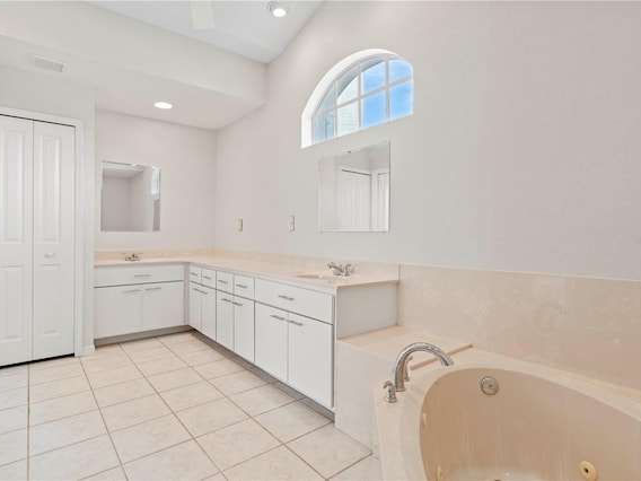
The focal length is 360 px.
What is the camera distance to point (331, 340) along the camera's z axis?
2.11 meters

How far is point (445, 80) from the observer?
2.14 metres

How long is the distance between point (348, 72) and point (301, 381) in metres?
2.42

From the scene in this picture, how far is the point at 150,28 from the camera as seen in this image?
9.75 feet

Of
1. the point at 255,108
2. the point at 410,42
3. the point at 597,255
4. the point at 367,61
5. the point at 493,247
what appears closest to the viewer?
the point at 597,255

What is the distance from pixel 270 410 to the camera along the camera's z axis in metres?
2.30

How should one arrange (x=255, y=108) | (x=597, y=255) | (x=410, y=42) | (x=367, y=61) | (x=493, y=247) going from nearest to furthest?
(x=597, y=255), (x=493, y=247), (x=410, y=42), (x=367, y=61), (x=255, y=108)

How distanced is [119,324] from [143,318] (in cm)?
23

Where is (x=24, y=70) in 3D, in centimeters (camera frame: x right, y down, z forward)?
(-245, -140, 290)

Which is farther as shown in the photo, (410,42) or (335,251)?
(335,251)

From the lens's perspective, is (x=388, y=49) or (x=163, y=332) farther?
(x=163, y=332)

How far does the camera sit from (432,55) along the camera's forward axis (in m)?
2.20

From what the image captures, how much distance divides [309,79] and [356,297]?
6.73ft

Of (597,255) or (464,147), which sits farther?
(464,147)

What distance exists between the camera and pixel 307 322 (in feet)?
7.41

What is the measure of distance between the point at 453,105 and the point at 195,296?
304 cm

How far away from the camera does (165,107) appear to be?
3.79 meters

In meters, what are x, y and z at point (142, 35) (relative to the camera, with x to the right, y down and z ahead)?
(-1.48, -1.70, 2.94)

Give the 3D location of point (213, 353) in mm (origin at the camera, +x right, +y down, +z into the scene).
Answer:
(-1020, 1083, 3382)

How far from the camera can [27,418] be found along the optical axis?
214 centimetres

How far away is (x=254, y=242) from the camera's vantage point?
3.90 meters

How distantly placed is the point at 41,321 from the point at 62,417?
1275 millimetres

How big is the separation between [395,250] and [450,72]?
1.13 metres
